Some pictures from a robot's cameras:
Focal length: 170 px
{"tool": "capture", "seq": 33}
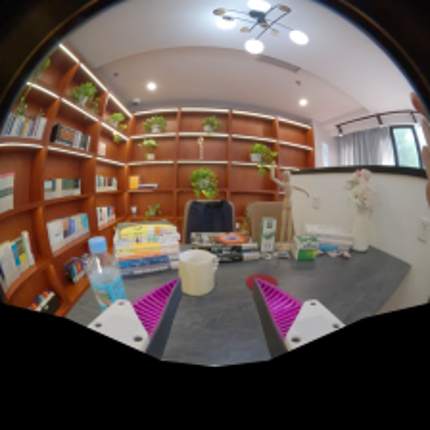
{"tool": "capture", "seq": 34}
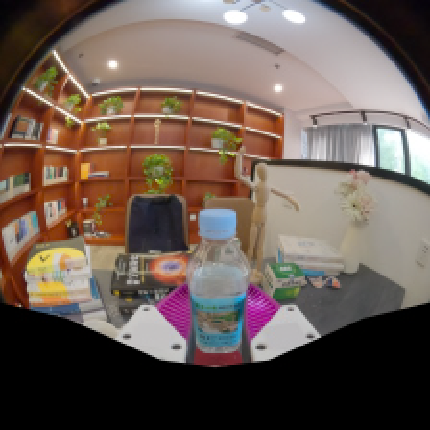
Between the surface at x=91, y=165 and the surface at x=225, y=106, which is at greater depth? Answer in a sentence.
The surface at x=225, y=106 is further.
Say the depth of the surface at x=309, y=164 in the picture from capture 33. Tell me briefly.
Somewhere near 264 centimeters.
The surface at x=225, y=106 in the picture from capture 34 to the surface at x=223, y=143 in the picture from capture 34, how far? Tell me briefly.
71 centimeters
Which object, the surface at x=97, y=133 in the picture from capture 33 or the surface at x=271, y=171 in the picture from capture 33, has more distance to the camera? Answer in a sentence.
The surface at x=97, y=133 in the picture from capture 33, it's more distant.
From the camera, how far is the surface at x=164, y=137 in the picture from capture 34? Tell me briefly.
Maybe 210 centimeters.
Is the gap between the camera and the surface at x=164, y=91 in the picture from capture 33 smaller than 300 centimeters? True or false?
true
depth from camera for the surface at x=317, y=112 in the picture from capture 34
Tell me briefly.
Depth: 207 centimeters.
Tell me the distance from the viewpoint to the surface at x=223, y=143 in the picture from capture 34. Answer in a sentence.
The depth is 222 centimeters.
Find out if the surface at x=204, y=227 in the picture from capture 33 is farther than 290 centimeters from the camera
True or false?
false
